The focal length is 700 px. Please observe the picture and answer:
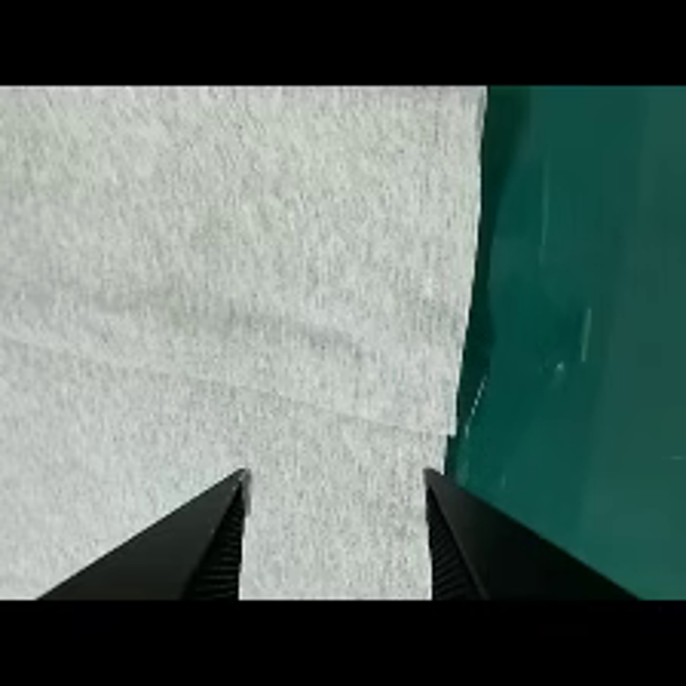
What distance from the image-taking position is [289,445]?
11.74 inches

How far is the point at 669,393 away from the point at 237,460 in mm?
173

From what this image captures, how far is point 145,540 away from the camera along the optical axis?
0.13 m

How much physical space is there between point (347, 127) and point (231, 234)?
0.199 feet

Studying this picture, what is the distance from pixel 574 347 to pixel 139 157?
0.608 ft

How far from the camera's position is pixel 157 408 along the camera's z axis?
1.008ft

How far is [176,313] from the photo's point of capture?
0.965 ft

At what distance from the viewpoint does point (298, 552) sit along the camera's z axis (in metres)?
0.31

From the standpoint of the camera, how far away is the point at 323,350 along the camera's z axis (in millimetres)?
283

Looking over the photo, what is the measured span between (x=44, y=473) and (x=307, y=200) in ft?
0.58

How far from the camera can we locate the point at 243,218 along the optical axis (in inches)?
10.91

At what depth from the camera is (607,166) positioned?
248 millimetres

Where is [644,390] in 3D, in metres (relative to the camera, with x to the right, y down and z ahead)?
(0.130, 0.004, 0.264)

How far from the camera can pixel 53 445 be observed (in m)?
0.33

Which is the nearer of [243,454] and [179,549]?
[179,549]

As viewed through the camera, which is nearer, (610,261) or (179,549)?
(179,549)

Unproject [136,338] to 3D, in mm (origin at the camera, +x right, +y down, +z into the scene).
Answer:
(-69, -18, 301)

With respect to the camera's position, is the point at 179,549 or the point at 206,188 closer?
the point at 179,549

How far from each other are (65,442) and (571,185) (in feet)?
0.78

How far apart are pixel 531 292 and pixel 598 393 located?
4.7 centimetres

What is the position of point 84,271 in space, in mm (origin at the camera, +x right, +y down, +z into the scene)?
(-91, -47, 299)
